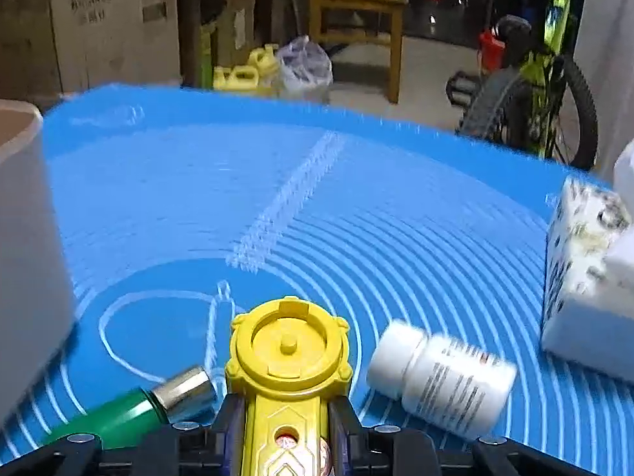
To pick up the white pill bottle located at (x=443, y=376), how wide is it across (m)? 0.039 metres
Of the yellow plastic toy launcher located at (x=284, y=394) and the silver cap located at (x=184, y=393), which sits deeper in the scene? The silver cap
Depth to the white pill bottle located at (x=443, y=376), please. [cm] 19.3 centimetres
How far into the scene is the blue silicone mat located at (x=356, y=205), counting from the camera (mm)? 354 millimetres
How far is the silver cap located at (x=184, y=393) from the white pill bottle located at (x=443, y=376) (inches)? 4.3 inches
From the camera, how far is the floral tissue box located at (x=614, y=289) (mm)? 209 millimetres
